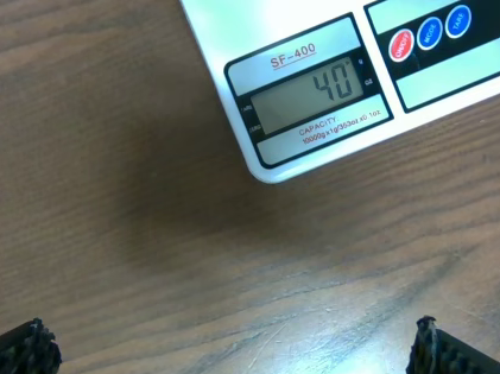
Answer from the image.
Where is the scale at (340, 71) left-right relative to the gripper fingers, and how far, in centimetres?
5.1 centimetres to the right
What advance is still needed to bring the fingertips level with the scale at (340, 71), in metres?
0.126 metres
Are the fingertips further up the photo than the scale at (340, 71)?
no
